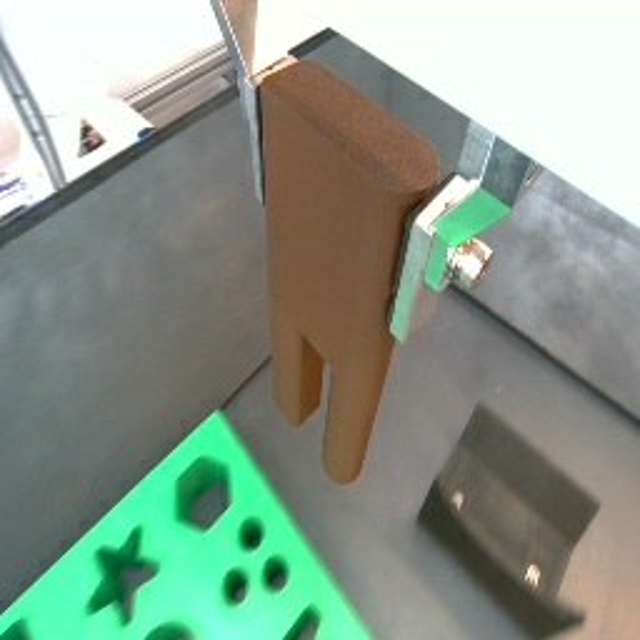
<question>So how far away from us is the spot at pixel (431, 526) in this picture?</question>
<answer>36.2 centimeters</answer>
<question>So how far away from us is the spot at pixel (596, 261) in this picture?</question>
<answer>43.8 centimeters</answer>
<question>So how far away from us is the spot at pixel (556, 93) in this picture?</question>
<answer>6.3 centimeters</answer>
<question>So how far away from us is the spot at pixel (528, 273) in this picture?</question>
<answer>46.9 centimeters</answer>
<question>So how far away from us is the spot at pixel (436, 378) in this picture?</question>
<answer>45.4 centimeters</answer>
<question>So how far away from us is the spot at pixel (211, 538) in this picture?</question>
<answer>32.1 centimeters</answer>
